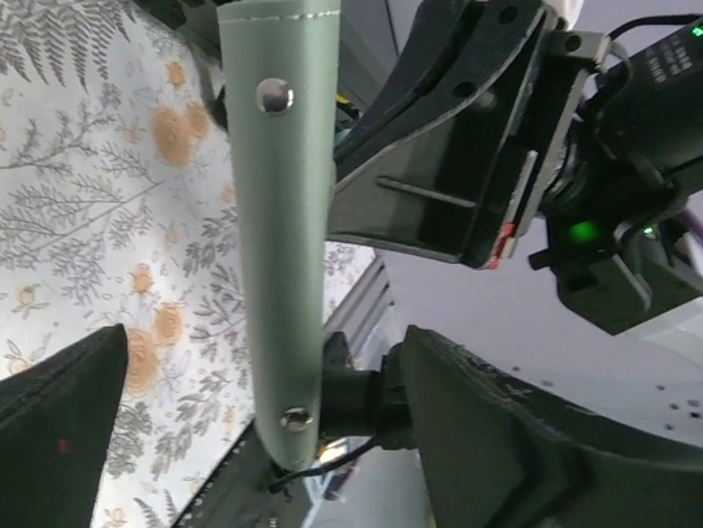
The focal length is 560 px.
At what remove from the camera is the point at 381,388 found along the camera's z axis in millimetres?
504

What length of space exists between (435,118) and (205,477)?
0.310m

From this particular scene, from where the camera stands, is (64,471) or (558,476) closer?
(558,476)

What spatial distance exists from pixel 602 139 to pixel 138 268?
277 millimetres

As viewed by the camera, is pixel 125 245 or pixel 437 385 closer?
pixel 437 385

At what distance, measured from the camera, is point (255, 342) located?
0.125m

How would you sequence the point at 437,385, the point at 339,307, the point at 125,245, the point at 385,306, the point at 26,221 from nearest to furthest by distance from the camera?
the point at 437,385 → the point at 26,221 → the point at 125,245 → the point at 339,307 → the point at 385,306

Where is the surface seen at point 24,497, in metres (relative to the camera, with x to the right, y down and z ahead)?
(-0.051, 0.037, 0.080)

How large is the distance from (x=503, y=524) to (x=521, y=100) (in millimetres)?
170

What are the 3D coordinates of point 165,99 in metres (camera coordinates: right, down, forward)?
(-0.140, -0.124, 0.407)

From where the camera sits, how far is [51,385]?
9.2cm

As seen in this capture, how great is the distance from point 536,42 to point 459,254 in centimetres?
8.2

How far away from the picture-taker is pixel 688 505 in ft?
0.172

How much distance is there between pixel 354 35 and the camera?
19.37 inches

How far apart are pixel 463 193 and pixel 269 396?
0.129 m

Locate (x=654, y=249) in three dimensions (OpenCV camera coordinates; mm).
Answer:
(161, -8, 323)

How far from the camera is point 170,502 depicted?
0.353m

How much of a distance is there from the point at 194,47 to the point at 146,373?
0.273 metres

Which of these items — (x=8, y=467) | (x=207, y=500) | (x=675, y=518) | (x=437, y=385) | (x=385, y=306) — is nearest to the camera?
(x=675, y=518)

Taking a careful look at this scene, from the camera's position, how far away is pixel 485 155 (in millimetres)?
222

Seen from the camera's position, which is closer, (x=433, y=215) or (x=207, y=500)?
(x=433, y=215)

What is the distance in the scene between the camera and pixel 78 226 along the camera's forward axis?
1.028ft

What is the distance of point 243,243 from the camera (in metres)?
0.116
